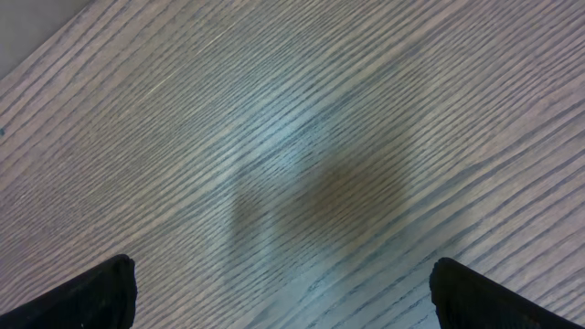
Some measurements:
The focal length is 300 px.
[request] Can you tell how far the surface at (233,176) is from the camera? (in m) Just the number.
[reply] 0.203
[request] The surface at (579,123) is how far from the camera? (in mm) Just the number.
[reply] 179
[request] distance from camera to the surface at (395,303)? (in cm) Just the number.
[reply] 19.2
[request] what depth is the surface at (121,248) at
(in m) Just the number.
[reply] 0.213
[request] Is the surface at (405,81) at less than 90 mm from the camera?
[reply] Nope
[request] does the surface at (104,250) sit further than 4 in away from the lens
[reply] Yep
